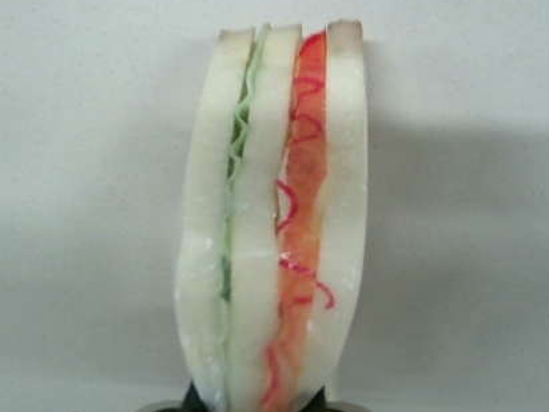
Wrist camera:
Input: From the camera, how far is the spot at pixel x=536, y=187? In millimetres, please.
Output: 192
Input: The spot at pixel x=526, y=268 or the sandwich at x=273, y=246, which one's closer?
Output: sandwich at x=273, y=246
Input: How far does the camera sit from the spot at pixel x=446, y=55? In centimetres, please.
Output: 18
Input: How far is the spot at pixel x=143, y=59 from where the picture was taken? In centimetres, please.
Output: 19
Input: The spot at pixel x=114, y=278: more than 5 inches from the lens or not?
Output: yes
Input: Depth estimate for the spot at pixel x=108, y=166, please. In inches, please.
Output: 8
